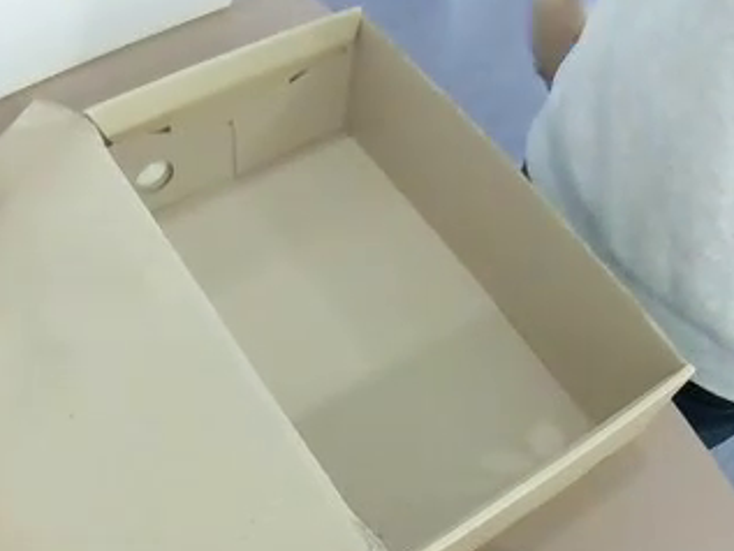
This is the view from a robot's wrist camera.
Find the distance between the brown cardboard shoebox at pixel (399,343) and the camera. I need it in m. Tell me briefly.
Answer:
Along the camera's viewing axis, the brown cardboard shoebox at pixel (399,343) is 0.569 meters out.
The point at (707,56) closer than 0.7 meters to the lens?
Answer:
yep
